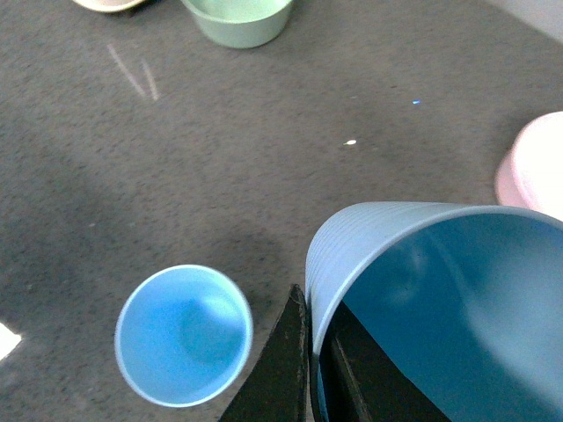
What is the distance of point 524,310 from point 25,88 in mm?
440

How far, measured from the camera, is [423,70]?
371mm

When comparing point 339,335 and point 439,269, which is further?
point 439,269

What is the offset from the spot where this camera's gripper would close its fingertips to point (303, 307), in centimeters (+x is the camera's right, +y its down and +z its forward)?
(-0.3, 0.0, -1.4)

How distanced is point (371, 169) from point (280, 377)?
286mm

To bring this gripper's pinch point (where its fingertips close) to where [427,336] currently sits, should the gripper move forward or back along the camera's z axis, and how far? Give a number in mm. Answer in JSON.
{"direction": "forward", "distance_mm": 45}

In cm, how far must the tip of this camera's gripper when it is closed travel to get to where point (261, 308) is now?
19.0

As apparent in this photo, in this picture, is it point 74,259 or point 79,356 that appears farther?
point 74,259

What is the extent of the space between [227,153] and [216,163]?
1.5 cm

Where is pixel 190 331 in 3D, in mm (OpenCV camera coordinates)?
(-70, 88, 266)

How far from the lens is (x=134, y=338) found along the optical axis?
0.209 meters

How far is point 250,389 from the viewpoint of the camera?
6.2 cm

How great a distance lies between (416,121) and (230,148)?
185mm

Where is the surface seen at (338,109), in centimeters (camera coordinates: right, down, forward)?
(5.7, -10.6, 35.0)

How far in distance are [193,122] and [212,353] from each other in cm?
21.2

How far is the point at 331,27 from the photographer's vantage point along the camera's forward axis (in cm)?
38.8

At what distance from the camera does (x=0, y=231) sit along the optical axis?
0.973ft

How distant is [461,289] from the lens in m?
0.143

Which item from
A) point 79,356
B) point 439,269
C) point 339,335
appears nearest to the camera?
point 339,335

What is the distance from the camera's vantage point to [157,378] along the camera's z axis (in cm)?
20.6

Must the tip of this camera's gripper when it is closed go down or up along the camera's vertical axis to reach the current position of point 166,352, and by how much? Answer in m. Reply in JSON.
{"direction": "down", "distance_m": 0.072}

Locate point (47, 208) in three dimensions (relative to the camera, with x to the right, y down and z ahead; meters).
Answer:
(-0.206, -0.006, 0.305)

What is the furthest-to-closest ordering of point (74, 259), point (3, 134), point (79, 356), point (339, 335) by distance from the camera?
1. point (3, 134)
2. point (74, 259)
3. point (79, 356)
4. point (339, 335)

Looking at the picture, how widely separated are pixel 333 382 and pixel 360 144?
0.288m

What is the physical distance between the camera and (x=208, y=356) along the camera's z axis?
10.21 inches

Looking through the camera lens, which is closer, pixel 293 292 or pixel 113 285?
pixel 293 292

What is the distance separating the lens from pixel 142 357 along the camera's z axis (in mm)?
211
